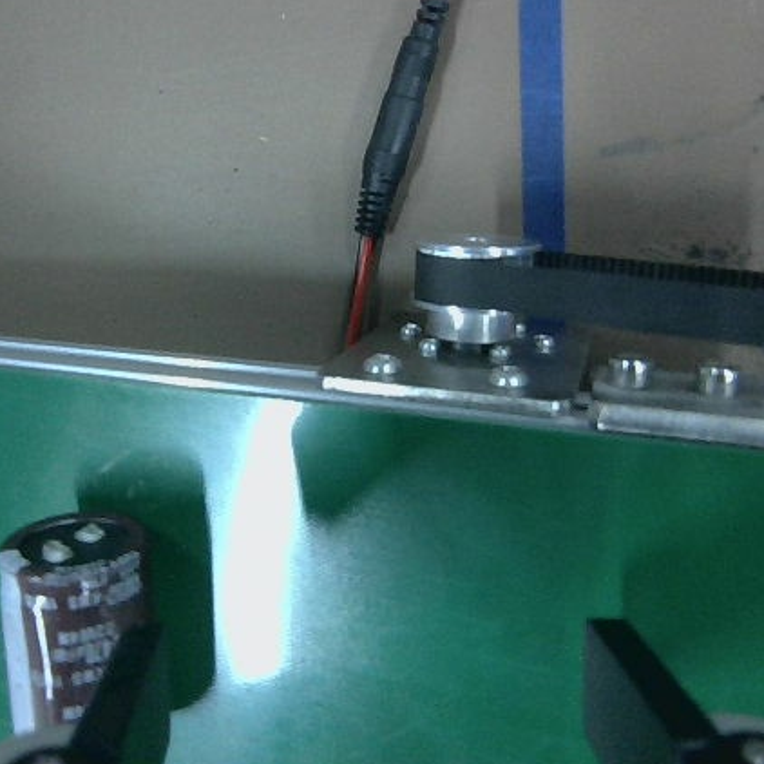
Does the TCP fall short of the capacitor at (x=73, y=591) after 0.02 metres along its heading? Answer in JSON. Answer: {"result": false}
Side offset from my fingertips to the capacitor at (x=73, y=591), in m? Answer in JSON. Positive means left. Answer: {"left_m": 0.059}
